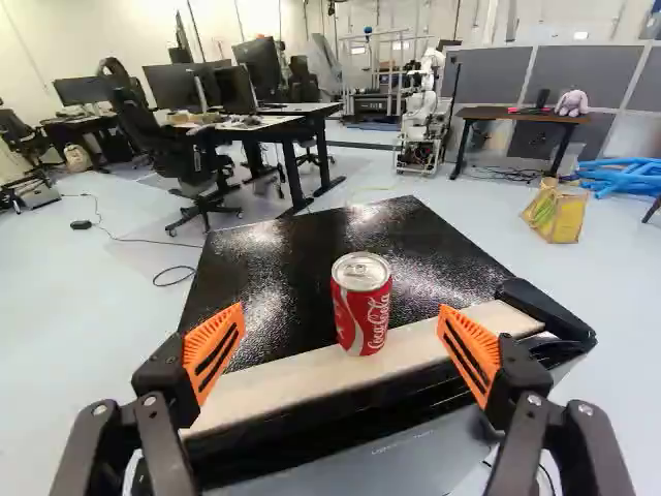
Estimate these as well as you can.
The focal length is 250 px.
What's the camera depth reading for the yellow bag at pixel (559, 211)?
1.65 meters
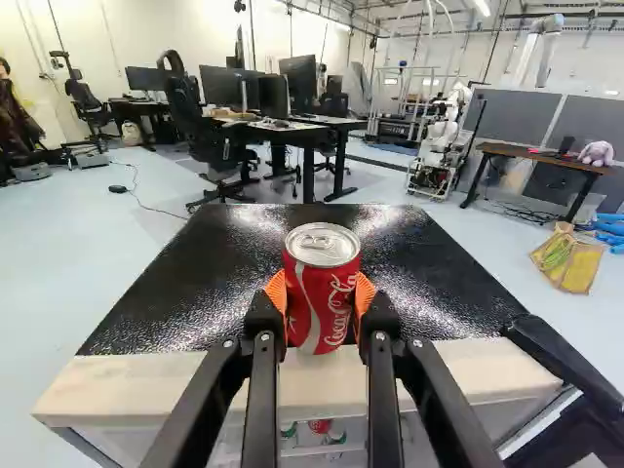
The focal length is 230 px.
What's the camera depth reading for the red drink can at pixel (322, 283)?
0.17 meters
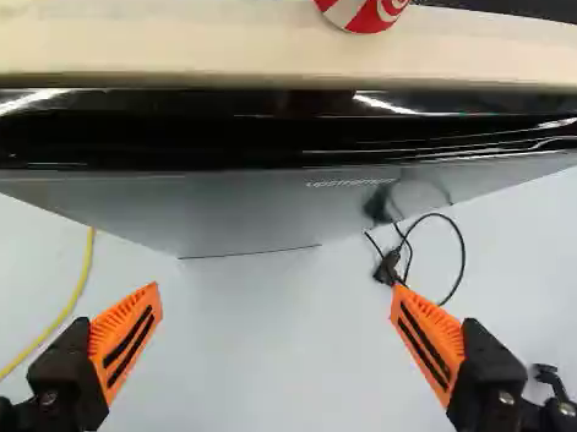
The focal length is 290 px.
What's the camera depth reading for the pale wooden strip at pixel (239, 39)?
0.17 meters
